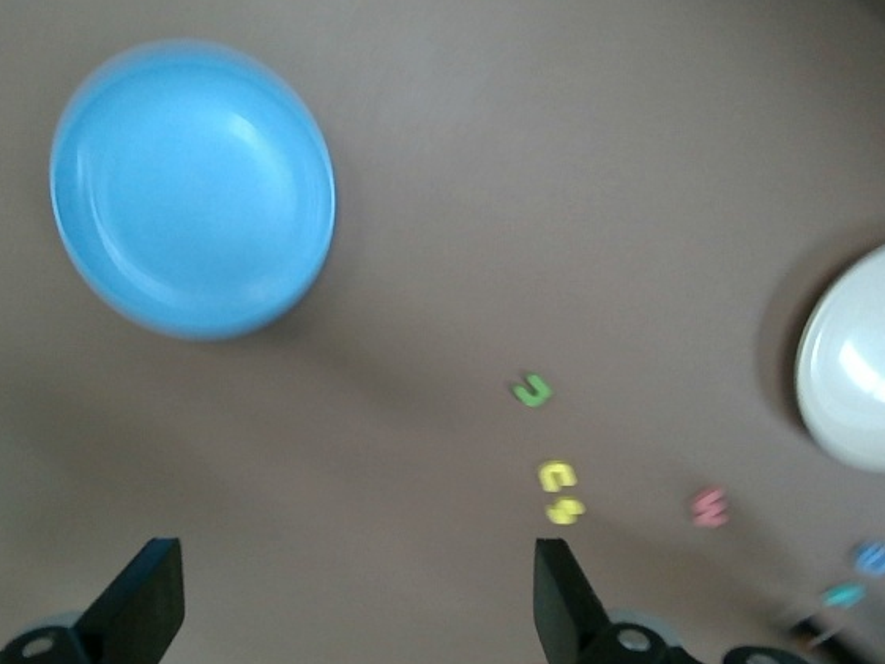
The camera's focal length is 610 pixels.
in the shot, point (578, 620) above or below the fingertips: Below
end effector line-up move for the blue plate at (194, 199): Left 140 millimetres and up 126 millimetres
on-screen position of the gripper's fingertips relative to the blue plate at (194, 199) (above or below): Below
